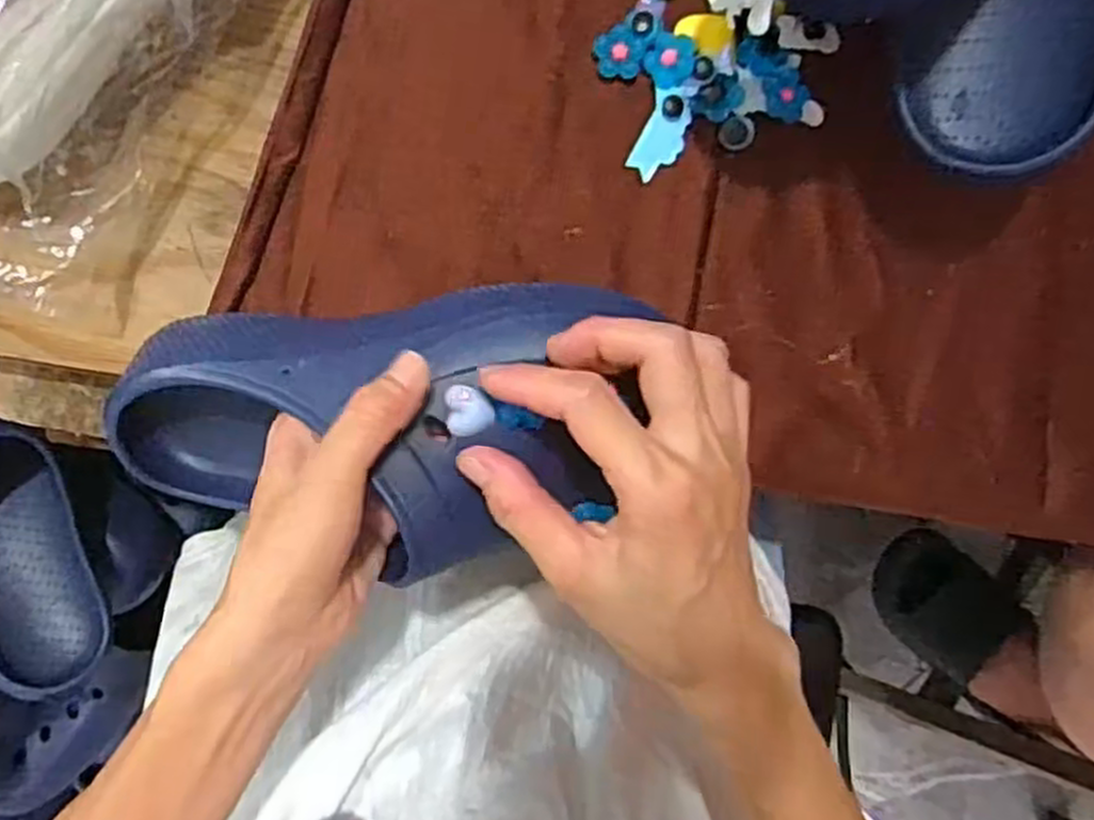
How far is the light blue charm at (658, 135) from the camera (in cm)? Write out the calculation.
Edge pixels: (681, 87), (643, 183)
Actual size ≈ 5.0 cm
Apparent size = √((681 - 643)² + (183 - 87)²) = 103 px
Focal length ≈ 850 px
Depth = focal length · actual size / apparent size = 850 · 5.0 / 103 = 41.3 cm
